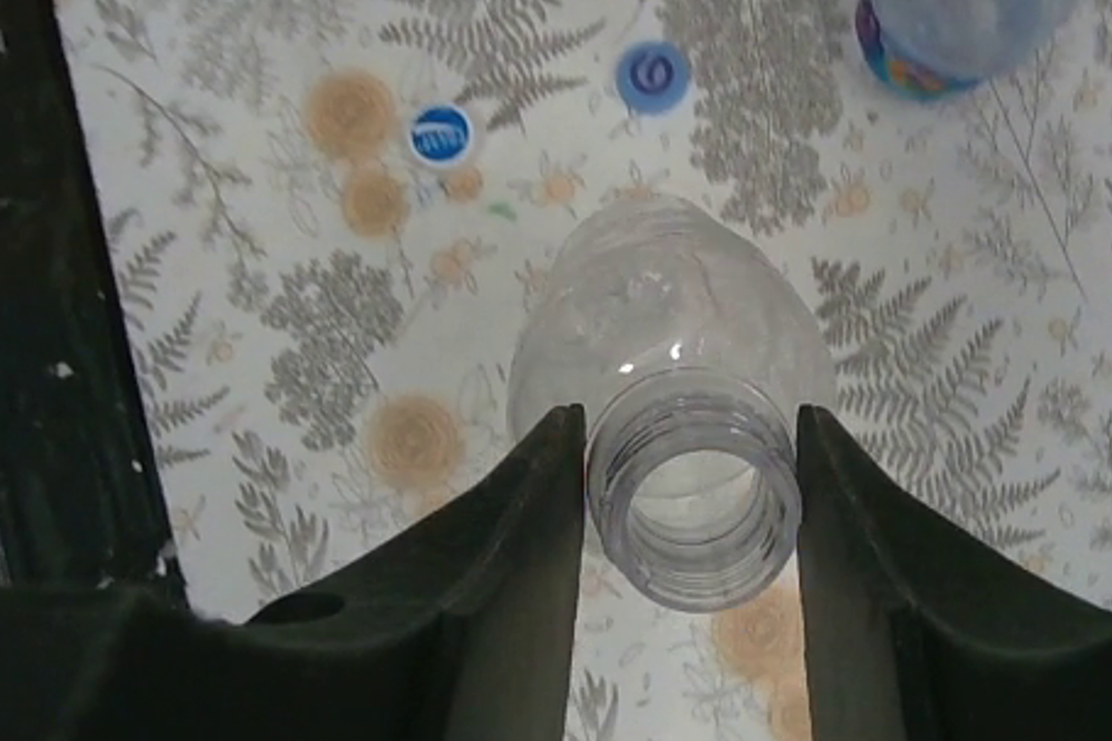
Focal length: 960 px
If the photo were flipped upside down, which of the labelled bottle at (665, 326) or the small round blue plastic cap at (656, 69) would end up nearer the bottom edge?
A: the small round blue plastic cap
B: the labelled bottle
A
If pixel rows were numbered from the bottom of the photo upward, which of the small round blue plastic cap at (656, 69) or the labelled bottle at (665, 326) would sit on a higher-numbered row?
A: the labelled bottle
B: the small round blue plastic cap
B
